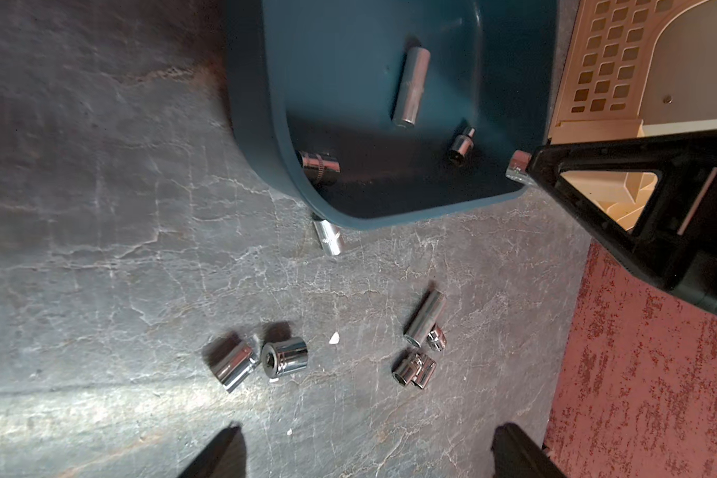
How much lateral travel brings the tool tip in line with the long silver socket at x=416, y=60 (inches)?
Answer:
Right 1.3 in
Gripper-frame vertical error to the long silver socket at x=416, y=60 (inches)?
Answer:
Up 3.3 in
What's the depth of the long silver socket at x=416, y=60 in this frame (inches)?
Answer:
About 9.4 in
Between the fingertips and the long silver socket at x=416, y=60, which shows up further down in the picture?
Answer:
The fingertips
